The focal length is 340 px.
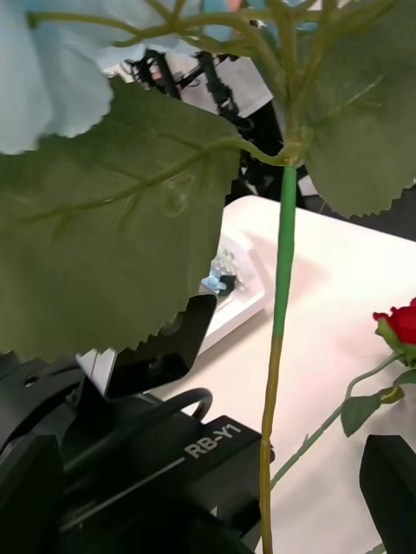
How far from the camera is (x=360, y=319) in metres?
0.460

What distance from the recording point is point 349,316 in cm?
47.3

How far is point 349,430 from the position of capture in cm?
28.7

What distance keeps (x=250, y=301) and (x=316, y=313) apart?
0.099m

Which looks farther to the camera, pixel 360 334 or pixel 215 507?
pixel 360 334

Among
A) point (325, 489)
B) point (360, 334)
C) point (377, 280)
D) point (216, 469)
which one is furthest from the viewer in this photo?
point (377, 280)

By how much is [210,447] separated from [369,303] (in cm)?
40.9

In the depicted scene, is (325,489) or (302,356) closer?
(325,489)

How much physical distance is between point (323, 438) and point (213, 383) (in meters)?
0.170

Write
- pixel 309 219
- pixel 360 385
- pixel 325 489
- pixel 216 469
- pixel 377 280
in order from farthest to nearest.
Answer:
pixel 309 219 > pixel 377 280 > pixel 360 385 > pixel 325 489 > pixel 216 469

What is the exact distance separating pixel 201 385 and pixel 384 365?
245mm

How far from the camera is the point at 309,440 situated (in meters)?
0.367

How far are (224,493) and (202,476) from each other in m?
0.017

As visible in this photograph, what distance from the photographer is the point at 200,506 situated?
12.2cm

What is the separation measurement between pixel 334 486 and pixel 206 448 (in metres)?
0.264

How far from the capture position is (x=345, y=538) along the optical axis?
294 mm

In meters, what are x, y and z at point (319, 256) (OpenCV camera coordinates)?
(0.204, -0.038, 0.599)

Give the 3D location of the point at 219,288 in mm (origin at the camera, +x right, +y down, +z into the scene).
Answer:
(29, 19, 616)

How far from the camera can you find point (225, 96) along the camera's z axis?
2.842ft

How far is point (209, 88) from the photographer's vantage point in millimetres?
863

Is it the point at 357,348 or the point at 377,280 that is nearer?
the point at 357,348

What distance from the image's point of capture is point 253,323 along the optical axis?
548 mm

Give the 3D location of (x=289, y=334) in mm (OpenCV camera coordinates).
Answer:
(125, 82, 496)
